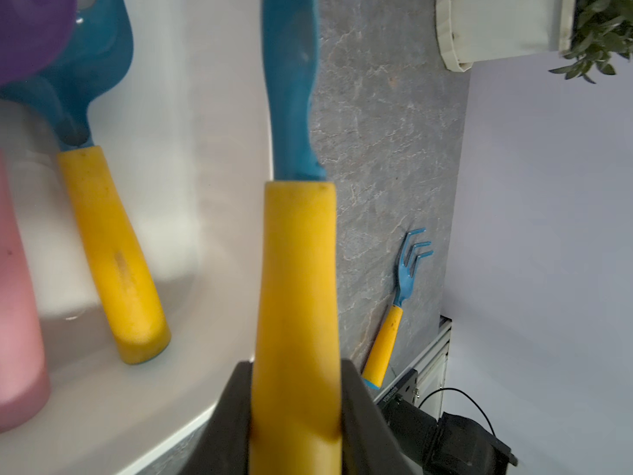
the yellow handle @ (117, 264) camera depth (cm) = 13
